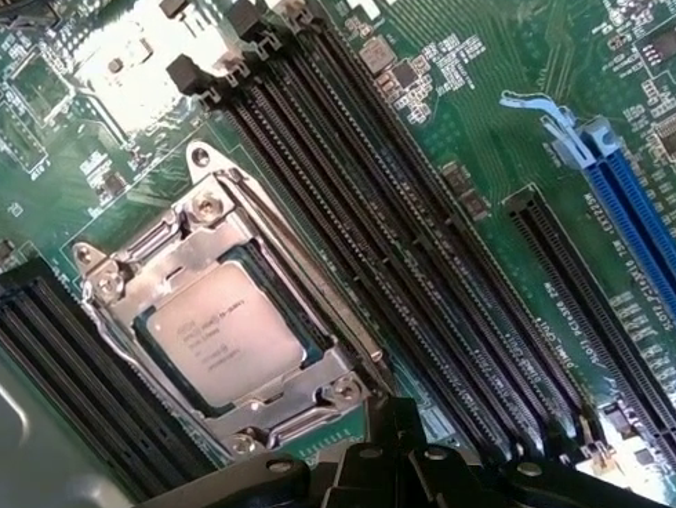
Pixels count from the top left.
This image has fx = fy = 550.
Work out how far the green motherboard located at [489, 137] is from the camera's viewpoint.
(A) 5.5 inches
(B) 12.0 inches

(A) 5.5 inches

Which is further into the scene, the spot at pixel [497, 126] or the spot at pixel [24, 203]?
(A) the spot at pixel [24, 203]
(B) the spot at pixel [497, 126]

(A) the spot at pixel [24, 203]

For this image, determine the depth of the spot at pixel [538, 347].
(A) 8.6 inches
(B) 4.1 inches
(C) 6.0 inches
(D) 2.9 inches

(C) 6.0 inches

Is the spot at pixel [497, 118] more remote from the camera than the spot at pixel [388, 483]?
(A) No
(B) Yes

(B) Yes

